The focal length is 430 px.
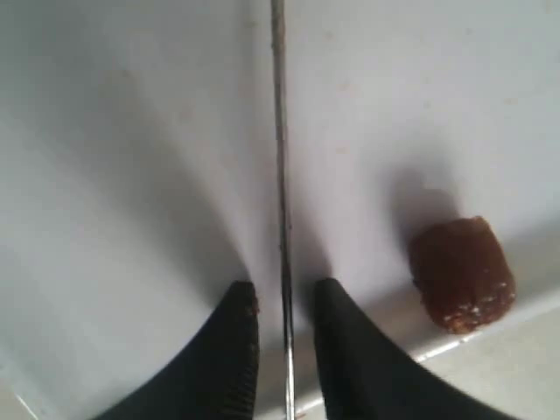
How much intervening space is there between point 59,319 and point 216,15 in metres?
0.089

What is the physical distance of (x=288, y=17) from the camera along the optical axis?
0.320 feet

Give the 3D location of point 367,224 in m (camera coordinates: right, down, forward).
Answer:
(0.024, 0.009, 0.115)

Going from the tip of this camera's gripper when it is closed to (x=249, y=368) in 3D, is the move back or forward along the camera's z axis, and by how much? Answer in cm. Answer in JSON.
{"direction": "back", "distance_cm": 2.5}

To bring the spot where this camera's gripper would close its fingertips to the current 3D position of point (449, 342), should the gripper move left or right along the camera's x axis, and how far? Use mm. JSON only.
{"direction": "right", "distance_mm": 46}

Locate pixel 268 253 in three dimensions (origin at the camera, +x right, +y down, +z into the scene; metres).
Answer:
(-0.003, 0.016, 0.116)

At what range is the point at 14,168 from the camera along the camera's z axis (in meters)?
0.103

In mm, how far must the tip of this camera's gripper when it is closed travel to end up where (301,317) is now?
6

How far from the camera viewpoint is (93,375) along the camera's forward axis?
12.4 centimetres

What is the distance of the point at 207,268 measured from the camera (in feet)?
0.380

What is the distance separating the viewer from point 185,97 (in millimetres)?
101

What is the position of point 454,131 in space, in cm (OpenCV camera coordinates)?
(4.4, -1.5, 10.9)

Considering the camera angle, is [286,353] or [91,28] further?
[286,353]

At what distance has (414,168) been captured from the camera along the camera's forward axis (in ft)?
0.365

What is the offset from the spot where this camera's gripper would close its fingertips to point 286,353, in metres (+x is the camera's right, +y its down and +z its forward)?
(0.001, 0.013, 0.006)

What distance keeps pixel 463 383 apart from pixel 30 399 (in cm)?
12.9

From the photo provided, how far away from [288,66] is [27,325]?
0.314ft

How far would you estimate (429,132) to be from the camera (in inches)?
4.27

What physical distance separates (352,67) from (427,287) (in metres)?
0.055

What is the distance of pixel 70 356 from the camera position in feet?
0.396

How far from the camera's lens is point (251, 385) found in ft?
0.328

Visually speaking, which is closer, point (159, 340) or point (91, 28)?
point (91, 28)

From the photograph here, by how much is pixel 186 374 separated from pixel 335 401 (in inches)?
1.26

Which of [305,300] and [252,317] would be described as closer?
[252,317]

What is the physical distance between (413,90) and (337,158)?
0.024 meters
